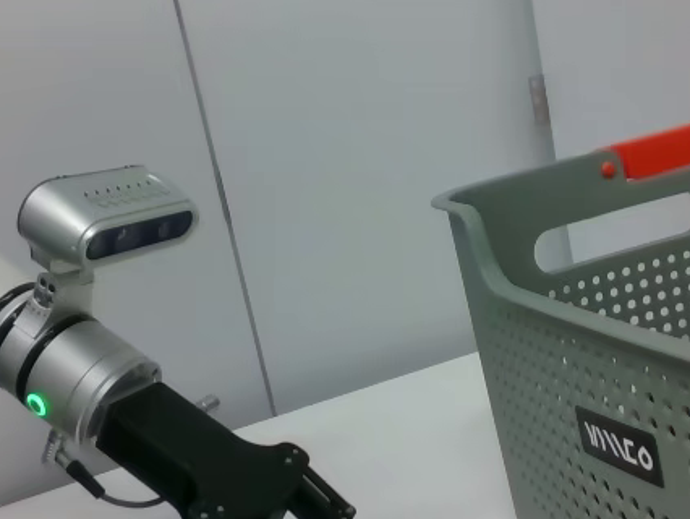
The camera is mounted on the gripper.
Which sits further from the lens, the grey storage bin at [689, 398] or the spot at pixel [94, 39]?
The spot at pixel [94, 39].
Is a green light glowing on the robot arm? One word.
Yes
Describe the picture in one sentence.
A silver and black robot arm with a camera mounted on it is beside a grey-green perforated basket with a red handle, on a white surface in front of pale panels.
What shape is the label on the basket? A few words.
A flat rectangle
Depth of the spot at pixel [17, 255] from the viewer? A rough figure will do.
About 798 mm.
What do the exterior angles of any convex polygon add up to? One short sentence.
They always add up to 360 degrees.
need distance the grey storage bin at [689, 398] to the spot at pixel [17, 255]
A rough figure will do.
About 594 mm.
